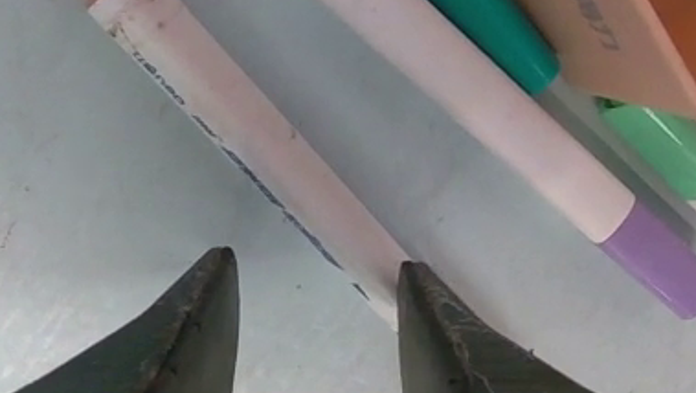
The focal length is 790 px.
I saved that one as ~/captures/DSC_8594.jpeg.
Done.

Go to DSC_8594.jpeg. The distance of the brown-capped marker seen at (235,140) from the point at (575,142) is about 6.6 cm.
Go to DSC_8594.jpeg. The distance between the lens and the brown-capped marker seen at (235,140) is 13.9 cm.
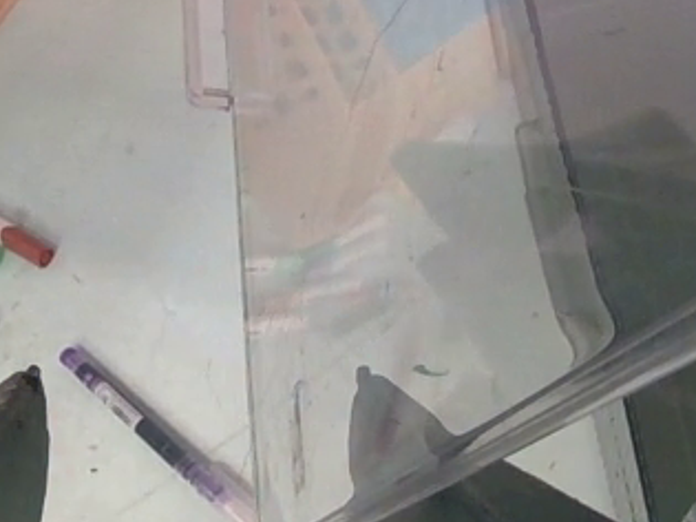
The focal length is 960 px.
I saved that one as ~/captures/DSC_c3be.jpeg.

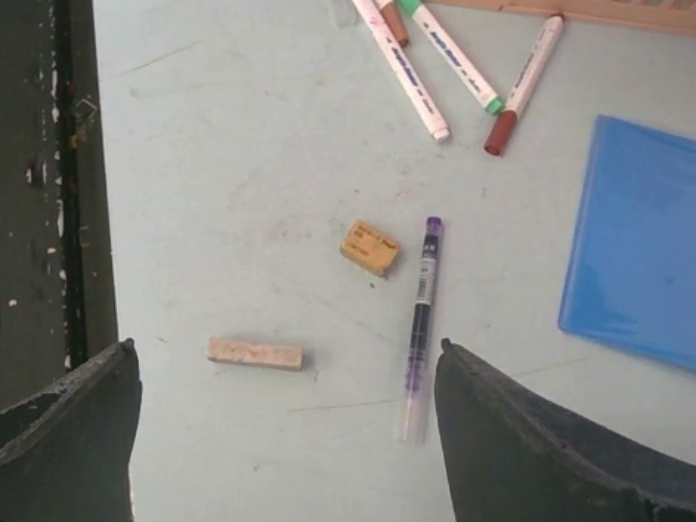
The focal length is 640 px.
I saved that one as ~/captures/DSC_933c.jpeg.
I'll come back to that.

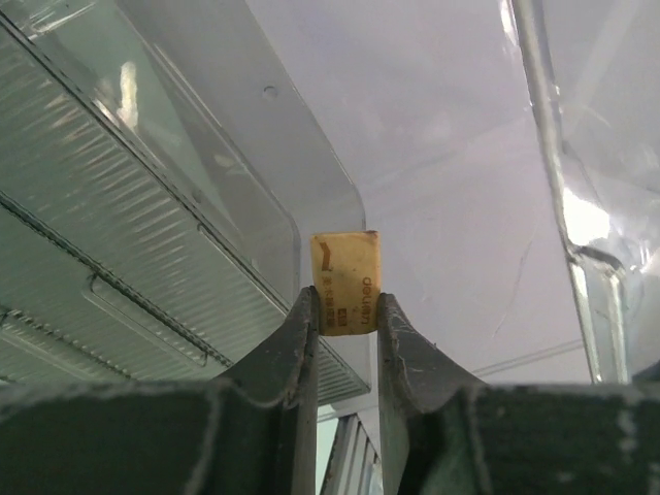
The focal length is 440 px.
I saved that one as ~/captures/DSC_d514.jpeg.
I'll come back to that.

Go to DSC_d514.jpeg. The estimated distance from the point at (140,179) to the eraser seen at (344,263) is 7.3 cm.
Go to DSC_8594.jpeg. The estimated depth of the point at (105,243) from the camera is 14.9 cm.
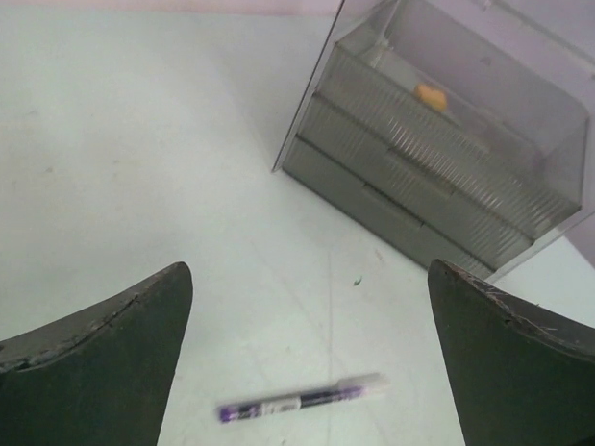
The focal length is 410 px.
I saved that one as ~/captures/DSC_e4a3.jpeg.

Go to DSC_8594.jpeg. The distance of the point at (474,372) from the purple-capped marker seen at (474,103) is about 6.7 cm.
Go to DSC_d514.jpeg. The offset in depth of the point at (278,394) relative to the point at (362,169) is -29.4 cm.
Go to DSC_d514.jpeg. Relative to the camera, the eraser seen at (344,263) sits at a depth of 13.7 cm.
